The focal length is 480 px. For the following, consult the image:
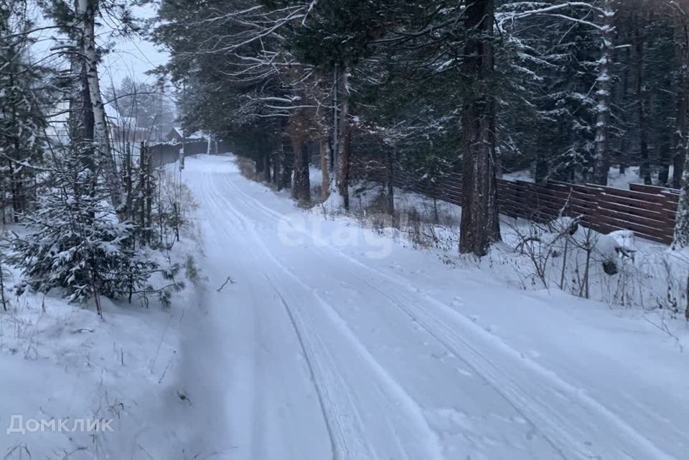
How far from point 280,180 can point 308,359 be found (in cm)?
2517

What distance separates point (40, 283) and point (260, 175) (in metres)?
33.7

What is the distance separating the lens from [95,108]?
768 cm

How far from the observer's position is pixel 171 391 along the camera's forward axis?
4180mm

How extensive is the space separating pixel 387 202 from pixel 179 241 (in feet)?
40.3

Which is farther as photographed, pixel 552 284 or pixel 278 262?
pixel 278 262

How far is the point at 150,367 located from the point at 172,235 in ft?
26.1

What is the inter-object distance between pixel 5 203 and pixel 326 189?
1524 cm

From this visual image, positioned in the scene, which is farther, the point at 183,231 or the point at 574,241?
the point at 183,231

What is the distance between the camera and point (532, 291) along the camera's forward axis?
7.69m

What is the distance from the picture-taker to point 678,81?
72.5 feet

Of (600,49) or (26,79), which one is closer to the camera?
(26,79)

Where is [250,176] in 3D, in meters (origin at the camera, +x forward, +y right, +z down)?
(40.34, -7.81, -4.46)

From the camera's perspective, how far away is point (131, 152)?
901 cm

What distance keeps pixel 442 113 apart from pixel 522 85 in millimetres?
3062

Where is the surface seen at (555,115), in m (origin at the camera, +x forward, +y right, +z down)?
(24.78, 10.79, -5.86)

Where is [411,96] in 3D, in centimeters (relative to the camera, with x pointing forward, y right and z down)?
(1000, 139, -275)

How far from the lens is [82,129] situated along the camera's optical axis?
7836 millimetres

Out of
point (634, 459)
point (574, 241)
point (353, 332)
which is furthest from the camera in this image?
point (574, 241)

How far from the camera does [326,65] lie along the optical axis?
9.36 metres

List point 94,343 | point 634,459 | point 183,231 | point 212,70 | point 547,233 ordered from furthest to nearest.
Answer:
point 212,70 > point 183,231 > point 547,233 > point 94,343 > point 634,459

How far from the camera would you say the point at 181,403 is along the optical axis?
13.7 feet

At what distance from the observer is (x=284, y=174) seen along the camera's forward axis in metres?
29.2
